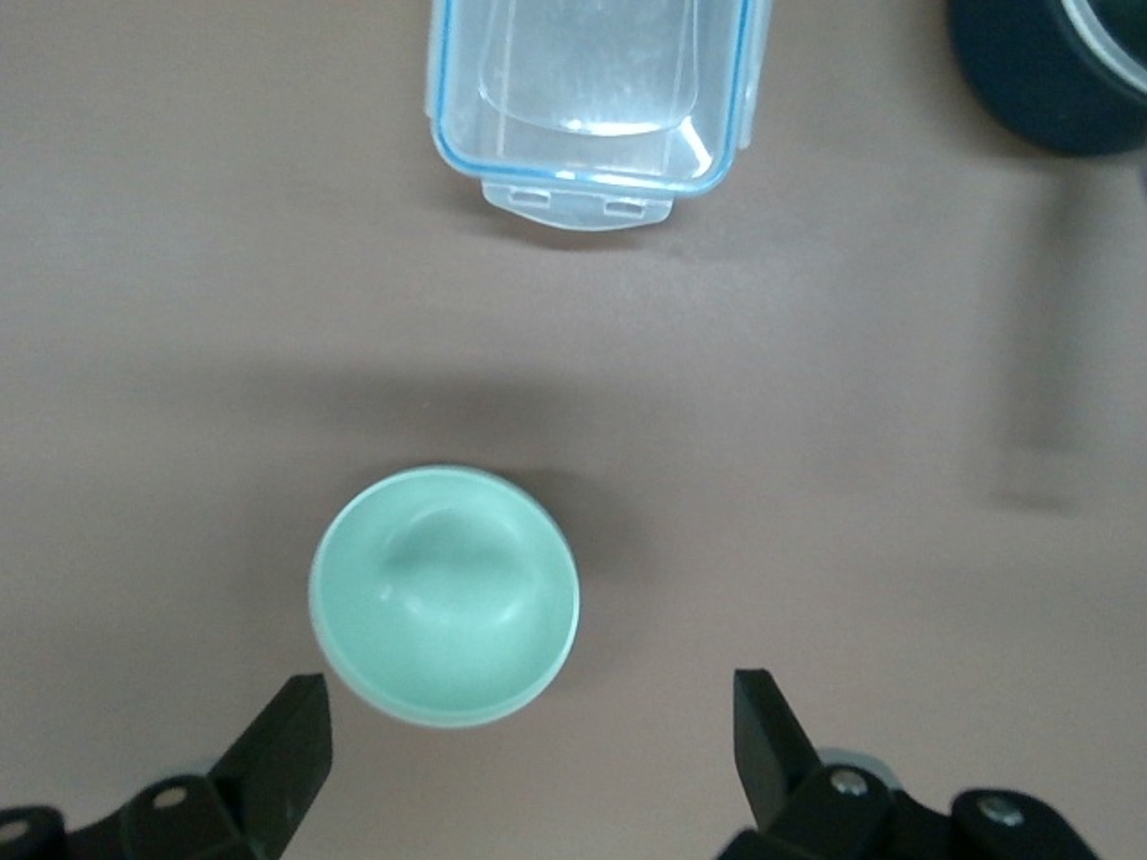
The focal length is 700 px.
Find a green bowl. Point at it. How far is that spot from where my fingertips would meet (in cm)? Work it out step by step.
Where the fingertips would meet: at (532, 685), depth ≈ 16.4 cm
Green bowl: at (443, 574), depth ≈ 38.6 cm
Ahead = object depth - fingertip depth = 38.6 - 16.4 = 22.2 cm
Right of the fingertips ≈ -6.4 cm
Down from the fingertips ≈ 1.9 cm
Straight-line distance = √(ahead² + right² + down²) = √(22.2² + (-6.4)² + 1.9²) = 23.2 cm
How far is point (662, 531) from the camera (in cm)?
38.2
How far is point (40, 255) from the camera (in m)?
0.368
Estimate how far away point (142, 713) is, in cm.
40.2
